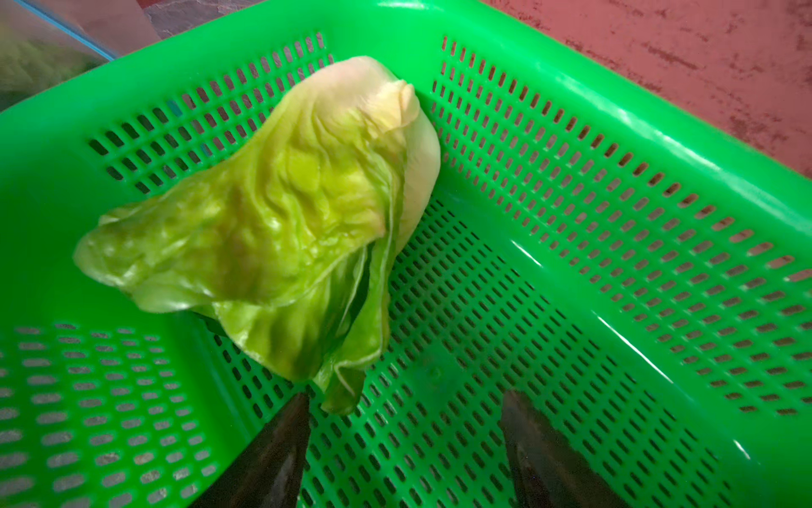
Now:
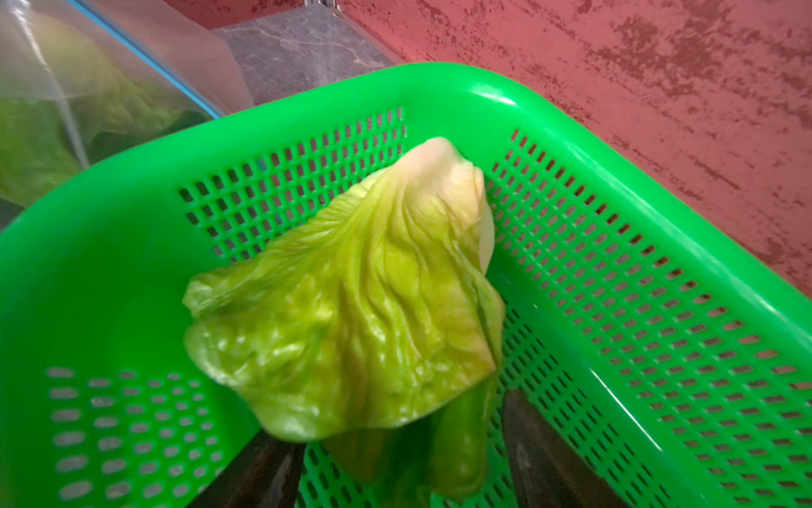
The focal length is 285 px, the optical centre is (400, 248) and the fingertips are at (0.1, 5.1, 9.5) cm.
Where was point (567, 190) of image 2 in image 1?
[503, 90]
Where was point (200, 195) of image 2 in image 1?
[114, 147]
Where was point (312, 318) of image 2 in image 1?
[201, 216]
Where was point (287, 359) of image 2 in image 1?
[172, 253]
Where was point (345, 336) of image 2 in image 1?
[232, 226]
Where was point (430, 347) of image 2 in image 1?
[325, 229]
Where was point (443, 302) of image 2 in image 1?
[344, 190]
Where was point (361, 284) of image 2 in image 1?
[259, 185]
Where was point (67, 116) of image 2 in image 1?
out of view
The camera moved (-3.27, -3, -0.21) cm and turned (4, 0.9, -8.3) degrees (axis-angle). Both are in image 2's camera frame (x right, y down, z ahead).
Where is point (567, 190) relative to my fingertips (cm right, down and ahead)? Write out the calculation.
Same point in image 1: (503, 90)
Lens distortion: small, but non-square pixels can throw off triangulation
Depth by eye ≈ 16.3 cm
Right of the camera ≈ 9.6 cm
Down from the camera ≈ -3.1 cm
Offset = (right, down, depth) − fingertips = (9.6, -3.1, 16.3) − (0.1, 5.1, 9.5) = (9.5, -8.2, 6.8) cm
Between the fingers? no
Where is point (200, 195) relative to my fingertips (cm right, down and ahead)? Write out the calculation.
Same point in image 1: (114, 147)
Lens distortion: small
Without the rotation = (114, 147) rotated by (-4, -0.9, 8.3) degrees = (129, 128)
Shift in x = 129 − 200 = -71 px
Pixels from centre = 129 − 400 = -271 px
Depth = (focal length × move right − pixels from centre × move ahead) / shift = (285 × (-3.27) − (-271) × (-0.21)) / (-71) = (-931.95 − 56.91) / (-71) = -988.86 / (-71) = 13.9 cm
Right of the camera ≈ -9.8 cm
Down from the camera ≈ -2.4 cm
Offset = (right, down, depth) − fingertips = (-9.8, -2.4, 13.9) − (0.1, 5.1, 9.5) = (-9.9, -7.5, 4.4) cm
Between the fingers? no
